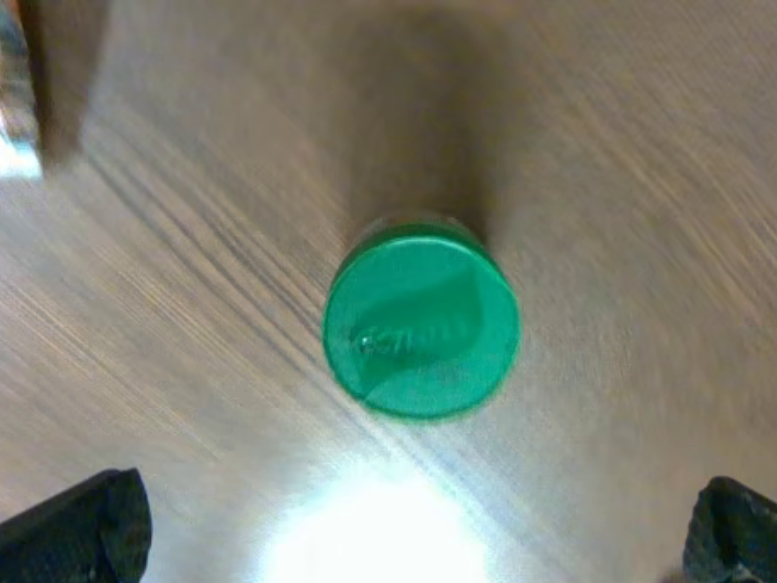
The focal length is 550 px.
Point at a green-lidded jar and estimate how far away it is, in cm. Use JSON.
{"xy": [420, 311], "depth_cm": 18.1}
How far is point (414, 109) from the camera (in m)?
0.244
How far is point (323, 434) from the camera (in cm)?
28.5
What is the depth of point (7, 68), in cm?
21.8
